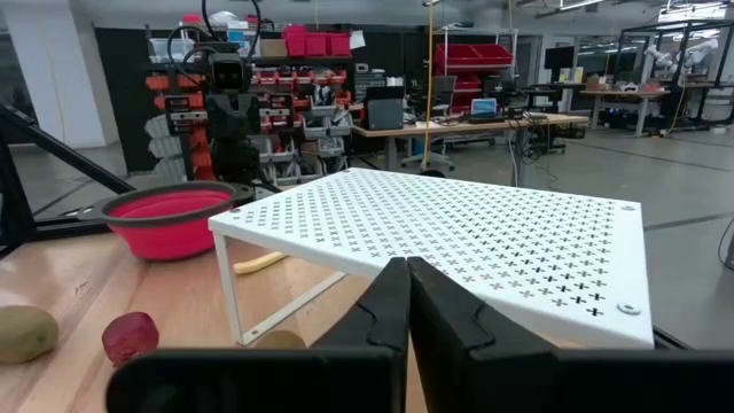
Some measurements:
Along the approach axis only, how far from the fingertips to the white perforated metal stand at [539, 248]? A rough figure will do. 13 cm from the fingertips.
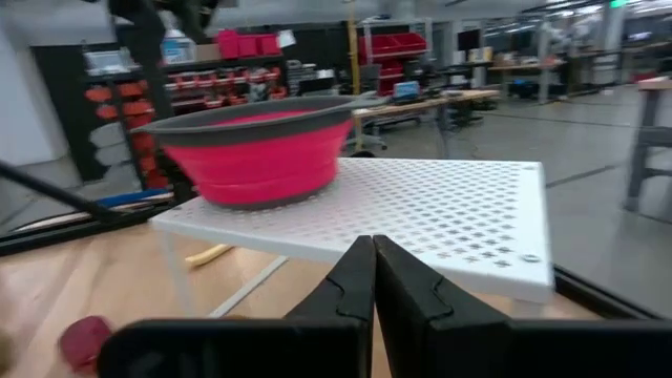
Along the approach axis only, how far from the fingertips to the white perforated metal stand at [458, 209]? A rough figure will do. 14 cm from the fingertips.
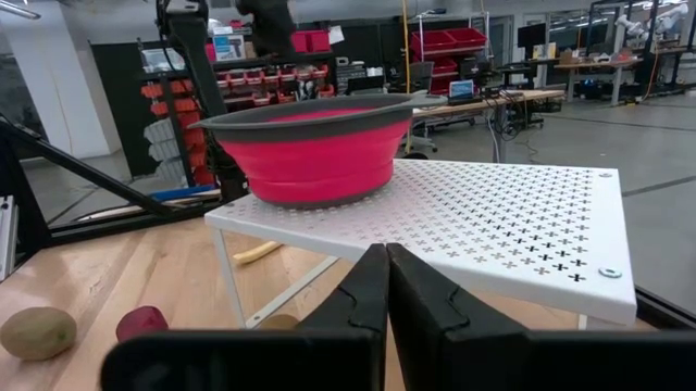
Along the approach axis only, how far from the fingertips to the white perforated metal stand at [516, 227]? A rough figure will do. 12 cm from the fingertips.
